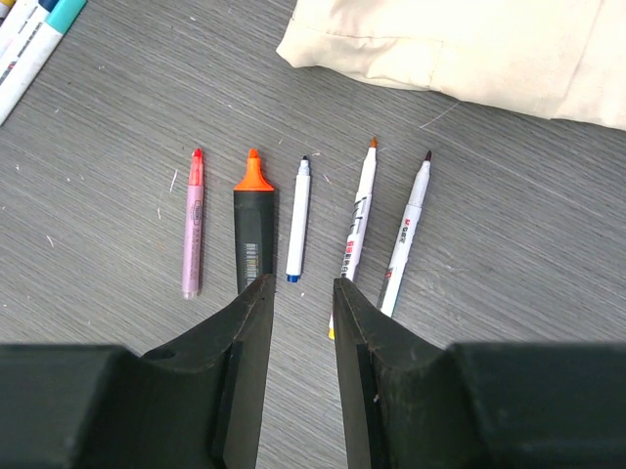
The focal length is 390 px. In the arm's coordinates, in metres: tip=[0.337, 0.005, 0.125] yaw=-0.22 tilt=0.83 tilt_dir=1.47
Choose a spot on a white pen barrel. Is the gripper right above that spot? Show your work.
White pen barrel: pixel (46, 39)
Going straight down, the gripper lands at: (325, 255)
Gap right in the image: about -0.198 m
Gap up in the image: about 0.152 m
Image right, in the arm's axes = (cos(yaw), sin(yaw)) = (cos(-0.22), sin(-0.22)) = (0.976, -0.218)
Image up, in the arm's axes = (-sin(yaw), cos(yaw)) = (0.218, 0.976)
Move = gap right * image right + gap up * image up = -0.198 * (0.976, -0.218) + 0.152 * (0.218, 0.976) = (-0.160, 0.192) m
Goal = tip + move = (0.337, 0.005) + (-0.160, 0.192) = (0.177, 0.197) m
Distance to move = sqrt((-0.160)^2 + 0.192^2) = 0.250 m
Lined up (within 0.02 m)? 0.250 >= 0.02, so no
